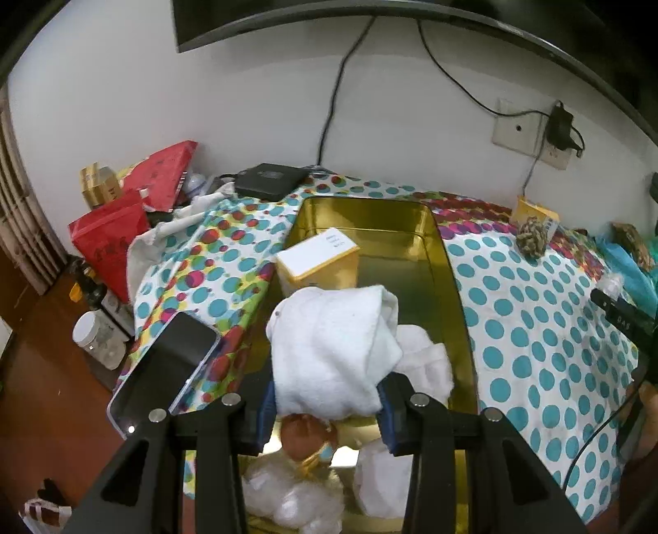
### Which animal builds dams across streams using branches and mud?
Beavers build dams out of branches and mud.

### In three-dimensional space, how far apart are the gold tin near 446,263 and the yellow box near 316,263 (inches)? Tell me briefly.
Roughly 5.1 in in a straight line.

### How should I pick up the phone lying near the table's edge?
Grip it by its sides, gently

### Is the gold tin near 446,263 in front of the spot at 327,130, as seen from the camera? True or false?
True

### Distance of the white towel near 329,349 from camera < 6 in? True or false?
True

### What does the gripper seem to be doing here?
Handling a white cloth over a gold tray

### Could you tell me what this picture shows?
A black two-jawed gripper reaches over a shiny gold tray holding white cloths and a small box, on a table with a colourful polka-dot cover.

